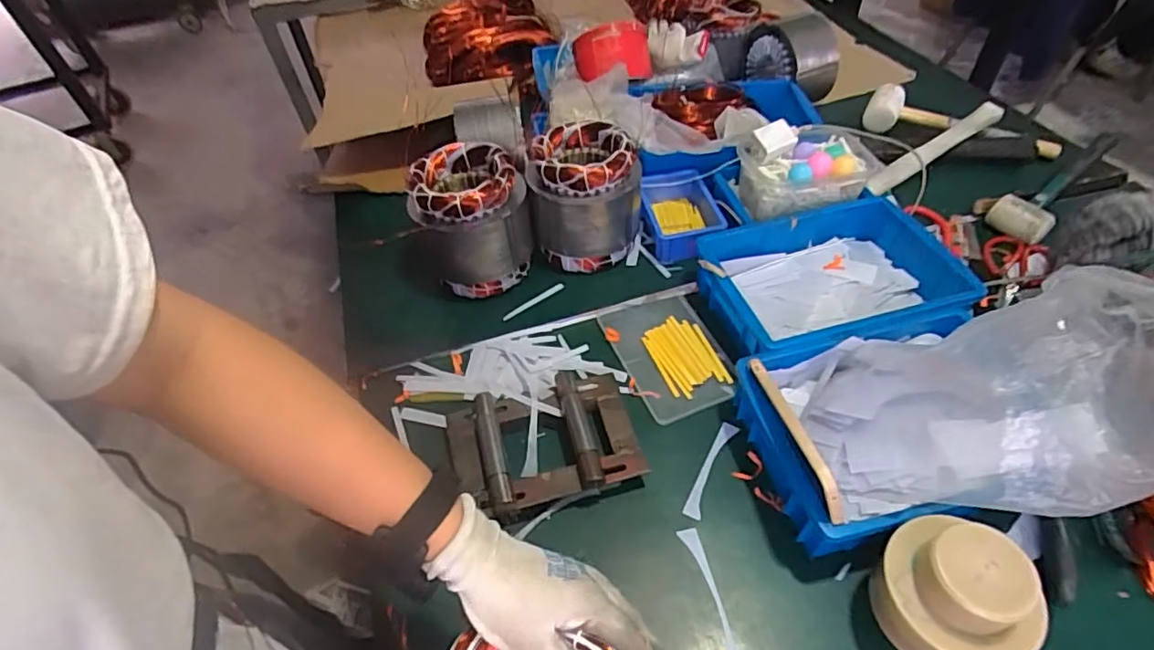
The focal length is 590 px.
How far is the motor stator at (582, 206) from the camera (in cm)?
81.1
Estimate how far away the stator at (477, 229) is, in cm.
78.8
